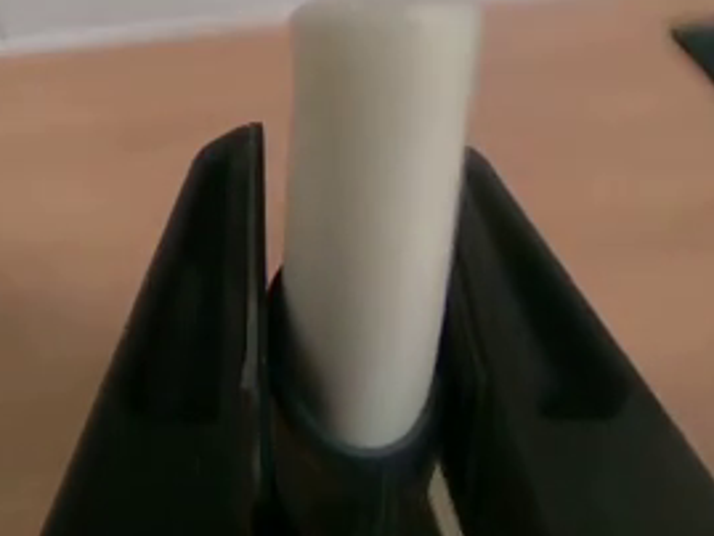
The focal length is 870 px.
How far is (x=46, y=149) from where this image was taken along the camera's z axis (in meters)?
0.549

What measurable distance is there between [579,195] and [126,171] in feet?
0.950

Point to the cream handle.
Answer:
(375,192)

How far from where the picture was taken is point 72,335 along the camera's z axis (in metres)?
0.455

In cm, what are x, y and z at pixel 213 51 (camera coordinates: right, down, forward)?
(-10.9, -16.2, 63.3)

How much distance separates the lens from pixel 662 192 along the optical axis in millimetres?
562

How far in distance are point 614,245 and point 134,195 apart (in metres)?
0.295

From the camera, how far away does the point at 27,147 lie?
54.8cm

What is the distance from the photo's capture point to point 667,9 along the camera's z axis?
69.9cm

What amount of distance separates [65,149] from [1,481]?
0.777ft

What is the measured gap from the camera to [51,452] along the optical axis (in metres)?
0.410

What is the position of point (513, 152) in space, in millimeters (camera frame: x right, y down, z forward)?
(101, -76, 574)

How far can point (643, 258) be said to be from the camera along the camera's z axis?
0.532m

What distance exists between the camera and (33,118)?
56.7 centimetres

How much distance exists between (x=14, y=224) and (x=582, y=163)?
36.3cm
